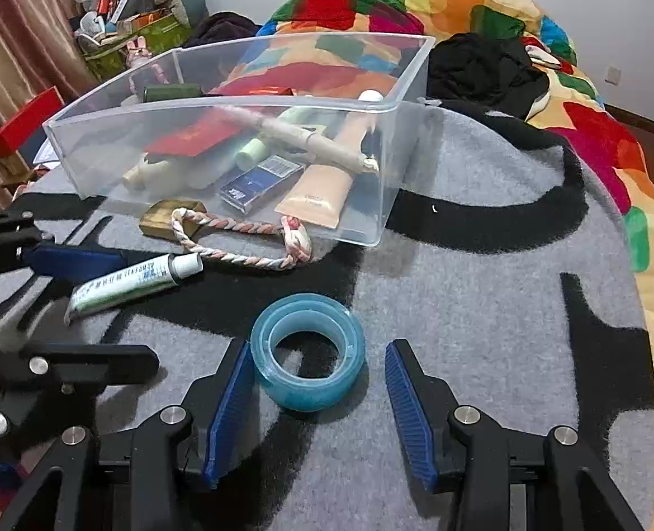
Prompt: Need the camera-distance difference: the patchwork quilt at pixel <435, 5> minus the white tube at pixel <133, 279>.
Response: roughly 48.3 cm

Prompt: The white tube at pixel <133, 279> and the gold soap-like block at pixel <166, 220>: distance?
Response: roughly 4.5 cm

Prompt: Let me know the depth of the rug at pixel <490, 284>.
Response: roughly 14.4 cm

Prompt: Please report the distance between the lens and the blue tape roll at pixel <306, 348>.
Response: roughly 13.1 cm

Prompt: What distance separates point <394, 103> from the camera?
Response: roughly 11.0 cm

